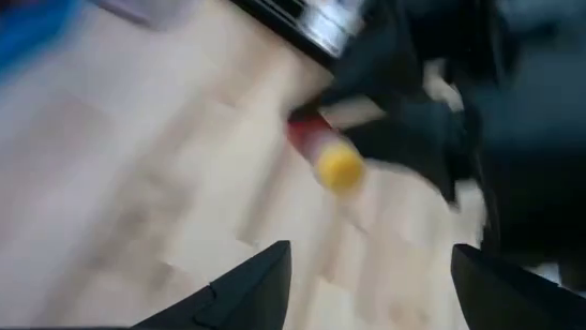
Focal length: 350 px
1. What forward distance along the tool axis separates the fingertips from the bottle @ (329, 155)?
0.024 meters
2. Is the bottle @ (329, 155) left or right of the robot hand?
left
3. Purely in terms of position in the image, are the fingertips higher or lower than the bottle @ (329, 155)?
lower
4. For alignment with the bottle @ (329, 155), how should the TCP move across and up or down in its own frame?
left: 0.014 meters / up: 0.027 meters
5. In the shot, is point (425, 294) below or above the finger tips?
below
